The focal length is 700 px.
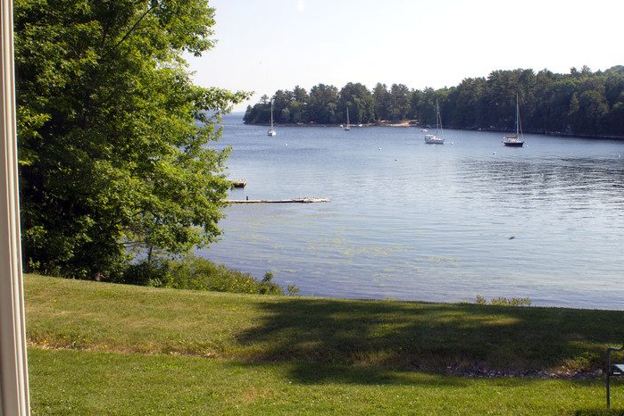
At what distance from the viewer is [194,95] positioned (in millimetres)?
16025

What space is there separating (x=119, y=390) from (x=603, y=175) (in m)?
44.6

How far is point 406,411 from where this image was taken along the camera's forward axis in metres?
5.03

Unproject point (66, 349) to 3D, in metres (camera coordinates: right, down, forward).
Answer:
(-2.34, 1.35, 7.00)

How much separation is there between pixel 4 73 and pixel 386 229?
26.0m

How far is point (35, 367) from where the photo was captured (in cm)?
635

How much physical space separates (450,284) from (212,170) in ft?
22.4

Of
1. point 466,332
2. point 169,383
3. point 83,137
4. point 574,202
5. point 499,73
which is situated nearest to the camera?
point 169,383

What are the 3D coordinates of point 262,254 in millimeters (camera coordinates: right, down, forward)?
(-1505, 1423, 21690)

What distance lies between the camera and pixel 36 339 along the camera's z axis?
7.25 metres

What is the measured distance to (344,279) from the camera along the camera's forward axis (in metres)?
18.4

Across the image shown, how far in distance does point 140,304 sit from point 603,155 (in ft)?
178

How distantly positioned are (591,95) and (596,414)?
66041 millimetres

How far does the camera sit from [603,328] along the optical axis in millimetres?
7353

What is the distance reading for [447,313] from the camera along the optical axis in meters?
8.35

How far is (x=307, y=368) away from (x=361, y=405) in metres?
1.24

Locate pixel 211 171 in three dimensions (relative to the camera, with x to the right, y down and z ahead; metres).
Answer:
(-2.57, -0.93, 18.27)

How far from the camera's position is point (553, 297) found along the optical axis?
1710 cm

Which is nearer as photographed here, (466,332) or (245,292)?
(466,332)

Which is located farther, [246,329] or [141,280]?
[141,280]

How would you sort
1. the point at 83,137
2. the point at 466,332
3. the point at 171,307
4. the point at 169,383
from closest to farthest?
the point at 169,383, the point at 466,332, the point at 171,307, the point at 83,137

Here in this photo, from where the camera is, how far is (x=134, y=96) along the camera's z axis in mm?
14424
